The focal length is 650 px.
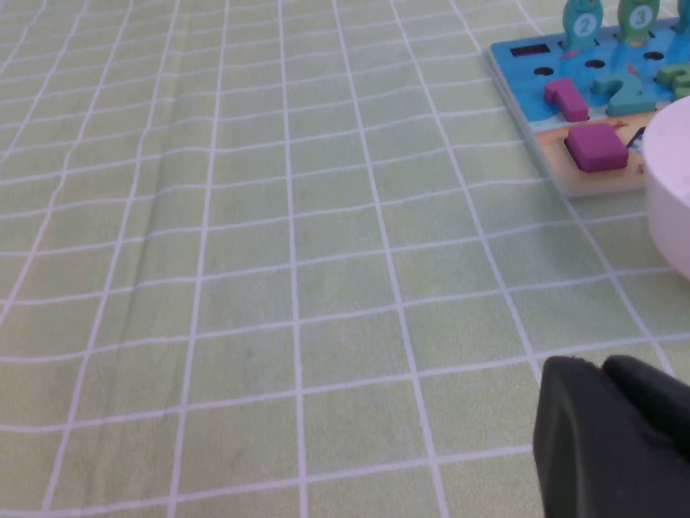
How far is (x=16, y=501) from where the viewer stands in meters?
0.249

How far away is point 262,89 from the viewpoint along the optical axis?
47.6 cm

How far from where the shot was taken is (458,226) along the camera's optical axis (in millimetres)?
336

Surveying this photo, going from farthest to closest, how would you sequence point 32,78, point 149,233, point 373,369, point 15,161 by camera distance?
point 32,78 > point 15,161 > point 149,233 > point 373,369

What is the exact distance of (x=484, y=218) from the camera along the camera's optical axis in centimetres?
33.8

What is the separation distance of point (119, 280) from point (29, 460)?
0.103 meters

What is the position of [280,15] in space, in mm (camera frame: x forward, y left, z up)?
(573, 57, 217)

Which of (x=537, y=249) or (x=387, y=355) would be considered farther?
(x=537, y=249)

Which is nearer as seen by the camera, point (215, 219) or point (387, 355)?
point (387, 355)

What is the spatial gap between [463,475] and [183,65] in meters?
0.408

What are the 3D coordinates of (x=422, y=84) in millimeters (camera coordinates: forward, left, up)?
(451, -51, 124)

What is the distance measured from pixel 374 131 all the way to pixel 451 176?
71 mm

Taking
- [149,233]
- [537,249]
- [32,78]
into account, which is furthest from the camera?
[32,78]

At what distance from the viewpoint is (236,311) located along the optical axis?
310 mm

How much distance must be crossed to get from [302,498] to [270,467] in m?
0.018

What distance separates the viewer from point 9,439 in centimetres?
27.1

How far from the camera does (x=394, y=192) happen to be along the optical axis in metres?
0.364

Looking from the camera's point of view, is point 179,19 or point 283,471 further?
point 179,19

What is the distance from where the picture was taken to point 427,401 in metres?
0.259

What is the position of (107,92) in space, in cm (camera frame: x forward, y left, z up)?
(50.2, 18.2, 13.2)

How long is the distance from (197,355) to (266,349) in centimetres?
3.1

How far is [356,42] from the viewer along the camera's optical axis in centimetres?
51.4

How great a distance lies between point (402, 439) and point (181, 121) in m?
0.297
